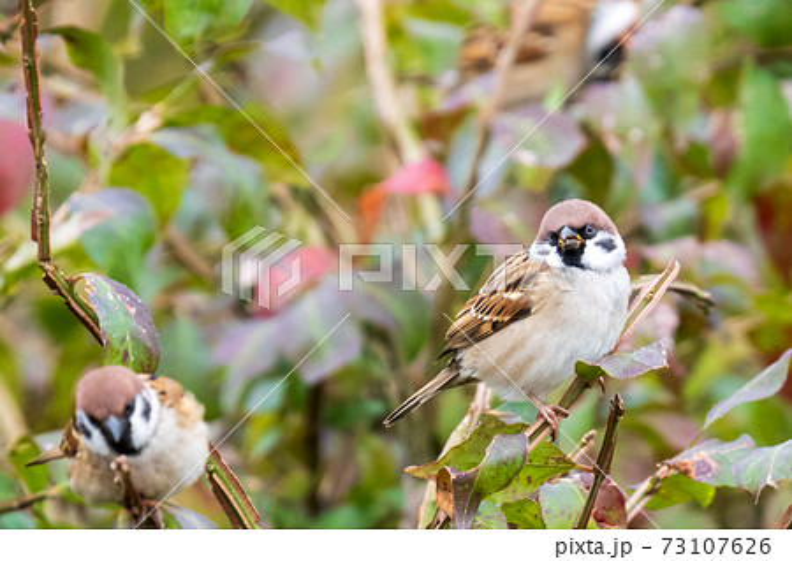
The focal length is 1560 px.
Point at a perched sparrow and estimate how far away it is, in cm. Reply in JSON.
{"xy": [539, 312], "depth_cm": 65.9}
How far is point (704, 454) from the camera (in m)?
0.66
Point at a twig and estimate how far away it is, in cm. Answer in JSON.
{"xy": [602, 459], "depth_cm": 58.8}
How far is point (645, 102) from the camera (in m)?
0.96
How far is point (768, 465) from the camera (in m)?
0.62
